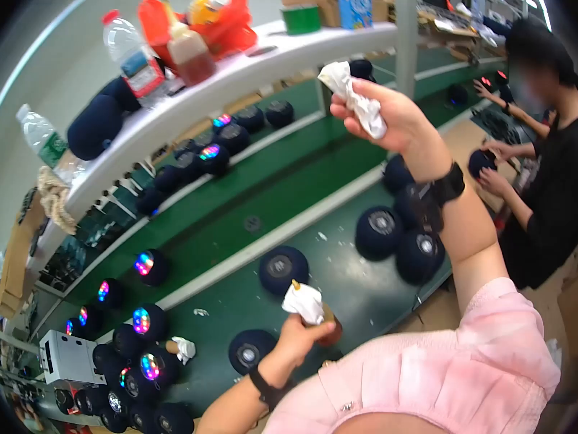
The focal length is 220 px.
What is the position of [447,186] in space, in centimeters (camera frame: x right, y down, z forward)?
(19.1, -3.7, 21.6)

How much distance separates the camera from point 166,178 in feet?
2.94

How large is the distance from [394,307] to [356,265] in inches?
6.45

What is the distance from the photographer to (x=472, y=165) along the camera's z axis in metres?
0.59

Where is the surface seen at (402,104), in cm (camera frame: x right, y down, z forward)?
(12.8, -12.8, 20.4)

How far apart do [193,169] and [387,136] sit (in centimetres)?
84.7

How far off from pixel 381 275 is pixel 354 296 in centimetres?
9.4

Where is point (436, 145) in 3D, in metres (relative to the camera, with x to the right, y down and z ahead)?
(0.174, -0.085, 0.210)

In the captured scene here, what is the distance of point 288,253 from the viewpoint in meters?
0.56

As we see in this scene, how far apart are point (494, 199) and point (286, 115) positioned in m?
0.92

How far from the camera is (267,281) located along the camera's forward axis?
0.57m

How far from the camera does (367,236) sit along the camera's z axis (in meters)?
0.58

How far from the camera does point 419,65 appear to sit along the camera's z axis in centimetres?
101.1

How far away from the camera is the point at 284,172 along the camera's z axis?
0.96 metres

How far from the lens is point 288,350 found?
0.31 m

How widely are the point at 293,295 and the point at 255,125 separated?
2.831 ft

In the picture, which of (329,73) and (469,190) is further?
(469,190)

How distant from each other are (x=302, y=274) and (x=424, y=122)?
448 millimetres

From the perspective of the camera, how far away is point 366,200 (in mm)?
716
